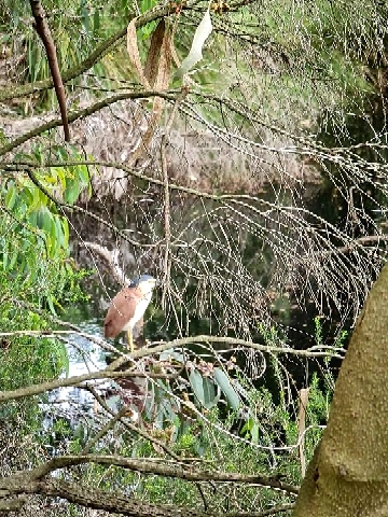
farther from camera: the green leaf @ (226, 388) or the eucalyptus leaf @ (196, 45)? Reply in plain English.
I'd go with the green leaf.

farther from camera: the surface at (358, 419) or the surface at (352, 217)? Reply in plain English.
I'd go with the surface at (352, 217).

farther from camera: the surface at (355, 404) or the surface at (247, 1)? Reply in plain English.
I'd go with the surface at (247, 1).

